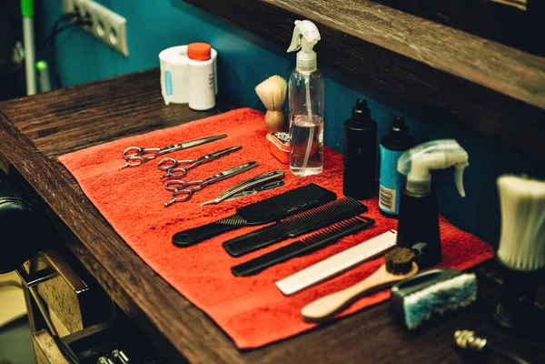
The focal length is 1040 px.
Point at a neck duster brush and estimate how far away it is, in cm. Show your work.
Location: (520, 248)
Opposite edges: (518, 327), (521, 177)
Size in pixels = sqrt((521 - 518)**2 + (327 - 177)**2) = 150 px
Physical size ~ 15.4 cm
Distance from the camera = focal length * physical size / size in pixels = 1040 * 15.4 / 150 = 106.8 cm
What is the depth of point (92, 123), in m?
1.579
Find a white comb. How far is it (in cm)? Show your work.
Location: (337, 263)
Opposite edges: (280, 289), (396, 237)
Size in pixels = sqrt((396 - 280)**2 + (289 - 237)**2) = 127 px
Physical size ~ 14.8 cm
Distance from the camera = focal length * physical size / size in pixels = 1040 * 14.8 / 127 = 121.2 cm
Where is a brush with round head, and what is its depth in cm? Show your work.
Location: (361, 288)
Opposite edges: (304, 319), (413, 257)
Size in pixels = sqrt((413 - 304)**2 + (319 - 257)**2) = 125 px
Physical size ~ 14.0 cm
Distance from the camera = focal length * physical size / size in pixels = 1040 * 14.0 / 125 = 116.5 cm
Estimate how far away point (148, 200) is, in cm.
135.0
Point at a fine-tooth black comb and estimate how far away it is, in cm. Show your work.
Location: (260, 214)
Opposite edges: (173, 241), (332, 192)
Size in pixels = sqrt((332 - 173)**2 + (241 - 192)**2) = 166 px
Physical size ~ 21.2 cm
Distance from the camera = focal length * physical size / size in pixels = 1040 * 21.2 / 166 = 132.8 cm
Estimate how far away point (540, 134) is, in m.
1.120
